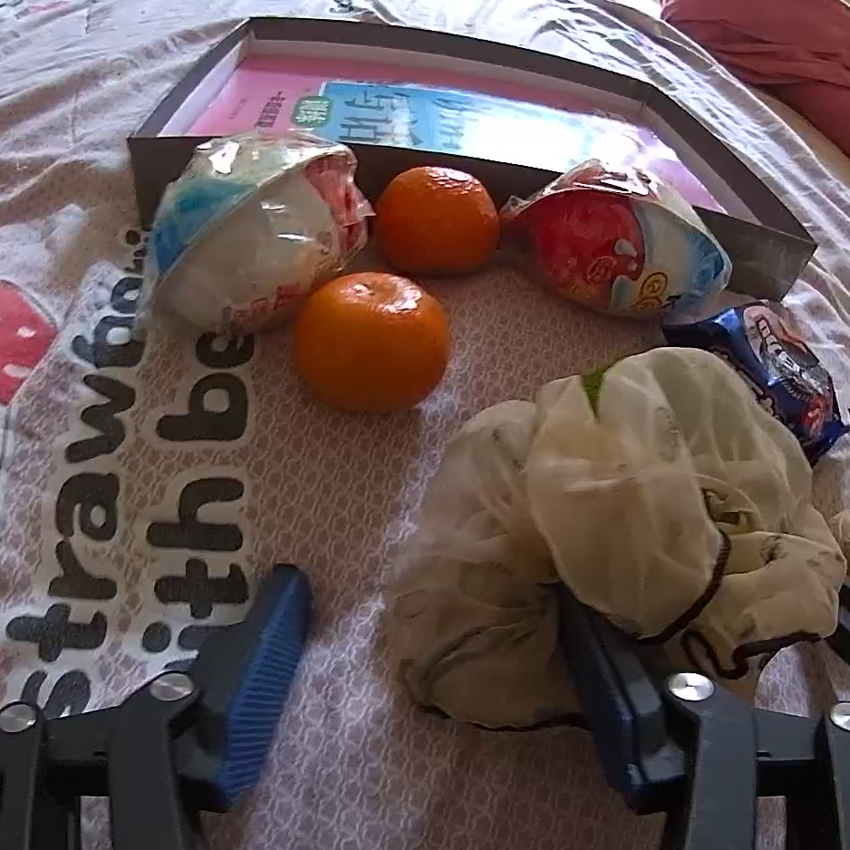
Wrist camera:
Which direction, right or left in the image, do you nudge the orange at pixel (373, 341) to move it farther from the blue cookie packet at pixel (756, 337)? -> left
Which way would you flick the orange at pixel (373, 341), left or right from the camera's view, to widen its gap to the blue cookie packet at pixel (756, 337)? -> left
